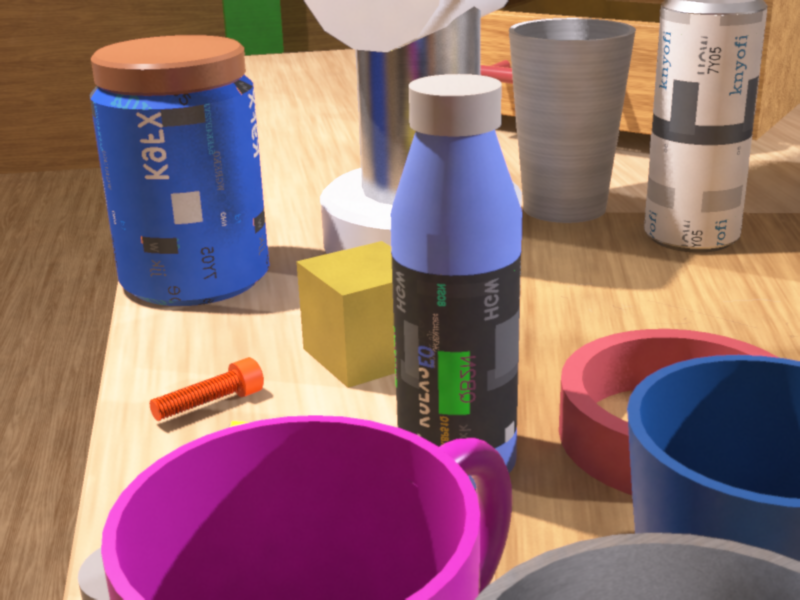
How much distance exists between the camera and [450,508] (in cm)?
24.7

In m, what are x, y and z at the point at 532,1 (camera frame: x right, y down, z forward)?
(0.116, -0.260, 0.900)

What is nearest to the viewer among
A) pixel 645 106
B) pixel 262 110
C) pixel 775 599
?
pixel 775 599

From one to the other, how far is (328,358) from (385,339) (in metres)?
0.029

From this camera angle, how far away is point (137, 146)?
49.1cm

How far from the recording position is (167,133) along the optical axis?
1.599ft

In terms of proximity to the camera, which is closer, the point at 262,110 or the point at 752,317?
the point at 752,317

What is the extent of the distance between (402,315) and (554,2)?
2.156 ft

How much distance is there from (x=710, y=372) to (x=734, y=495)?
0.060 meters

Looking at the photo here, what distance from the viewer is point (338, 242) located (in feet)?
1.820

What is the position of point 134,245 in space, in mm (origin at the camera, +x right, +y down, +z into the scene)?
(-133, -27, 517)

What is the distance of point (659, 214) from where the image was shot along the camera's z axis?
57.0 centimetres

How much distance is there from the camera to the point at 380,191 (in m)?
0.552

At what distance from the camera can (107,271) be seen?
2505 mm

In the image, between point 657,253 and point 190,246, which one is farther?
point 657,253

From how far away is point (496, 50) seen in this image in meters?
0.778

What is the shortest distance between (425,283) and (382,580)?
0.103 metres
